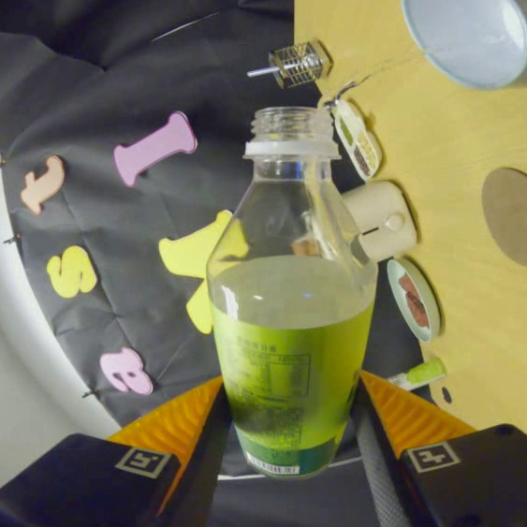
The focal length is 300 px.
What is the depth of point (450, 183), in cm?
36.5
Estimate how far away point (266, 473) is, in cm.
12.2
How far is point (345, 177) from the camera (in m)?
0.765
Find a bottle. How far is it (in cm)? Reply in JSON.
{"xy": [294, 270], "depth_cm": 9.2}
